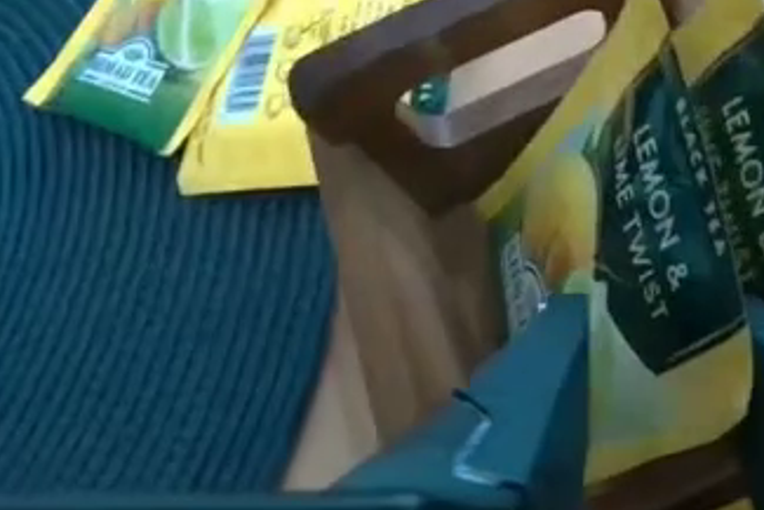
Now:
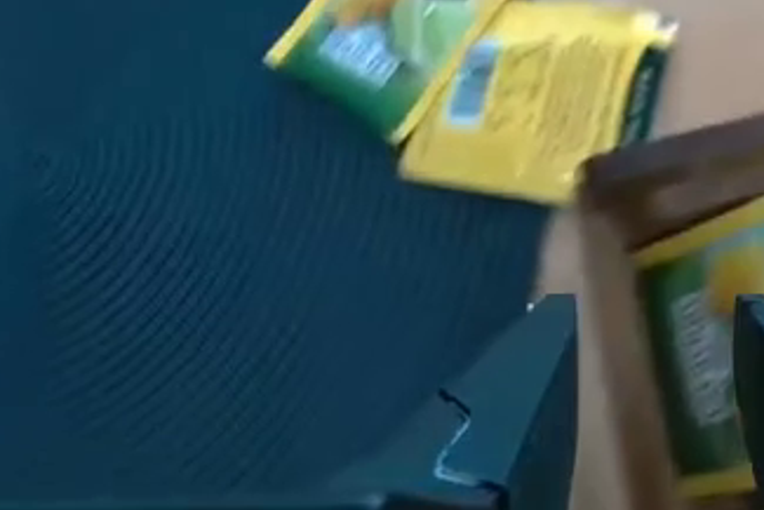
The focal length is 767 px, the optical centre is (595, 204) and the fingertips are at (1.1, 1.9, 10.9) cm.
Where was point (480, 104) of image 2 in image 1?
[258, 93]
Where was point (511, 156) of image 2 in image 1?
[295, 139]
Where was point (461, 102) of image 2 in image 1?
[238, 95]
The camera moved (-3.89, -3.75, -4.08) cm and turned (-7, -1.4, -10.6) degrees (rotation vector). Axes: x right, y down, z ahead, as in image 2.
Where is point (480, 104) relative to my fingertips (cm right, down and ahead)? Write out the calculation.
Same point in image 1: (258, 93)
Lens distortion: small
Corrected for the turn = (258, 93) rotated by (7, 1.4, 10.6) degrees = (306, -63)
Parallax in x = 306 - 480 = -174 px
Pixels from centre = 306 - 595 = -289 px
Depth = (focal length · move right - pixels from centre · move ahead) / parallax = (767 · (-3.89) - (-289) · (-4.08)) / (-174) = (-2983.63 - 1179.12) / (-174) = -4162.75 / (-174) = 23.9 cm
Right of the camera = (x - centre x) · depth / focal length = (480 - 595) · 23.9 / 767 = -3.6 cm
Down from the camera = (y - centre y) · depth / focal length = (104 - 204) · 23.9 / 767 = -3.1 cm
Offset = (right, down, depth) - fingertips = (-3.6, -3.1, 23.9) - (1.1, 1.9, 10.9) = (-4.7, -5.0, 13.0) cm
Between the fingers? no
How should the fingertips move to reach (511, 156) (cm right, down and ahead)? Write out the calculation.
Same point in image 1: (295, 139)
Lens distortion: small
Corrected for the turn = (295, 139) rotated by (7, 1.4, 10.6) degrees = (336, -9)
Parallax in x = 336 - 511 = -175 px
Pixels from centre = 336 - 595 = -259 px
Depth = (focal length · move right - pixels from centre · move ahead) / parallax = (767 · (-3.89) - (-259) · (-4.08)) / (-175) = (-2983.63 - 1056.72) / (-175) = -4040.35 / (-175) = 23.1 cm
Right of the camera = (x - centre x) · depth / focal length = (511 - 595) · 23.1 / 767 = -2.5 cm
Down from the camera = (y - centre y) · depth / focal length = (156 - 204) · 23.1 / 767 = -1.4 cm
Offset = (right, down, depth) - fingertips = (-2.5, -1.4, 23.1) - (1.1, 1.9, 10.9) = (-3.6, -3.3, 12.2) cm
Between the fingers? no
